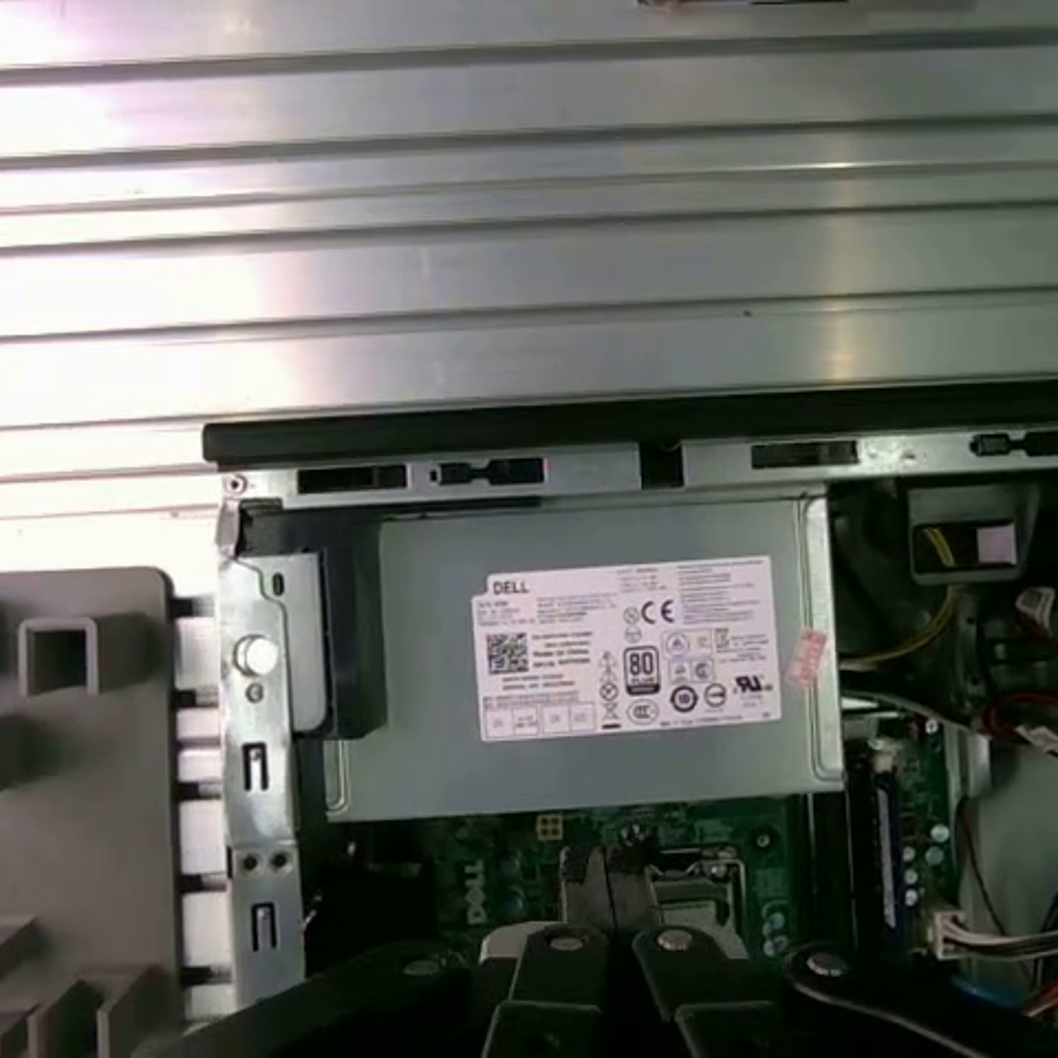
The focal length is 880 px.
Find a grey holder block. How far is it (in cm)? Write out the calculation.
Location: (95, 655)
Endpoints: (21, 658), (153, 650)
Size in pixels = √((153 − 21)² + (658 − 650)²) = 132 px
Real size ≈ 5.0 cm
Distance = focal length × real size / size in pixels = 880 × 5.0 / 132 = 33.3 cm
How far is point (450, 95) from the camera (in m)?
0.385
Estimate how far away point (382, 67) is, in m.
0.385
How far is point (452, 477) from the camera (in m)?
0.214
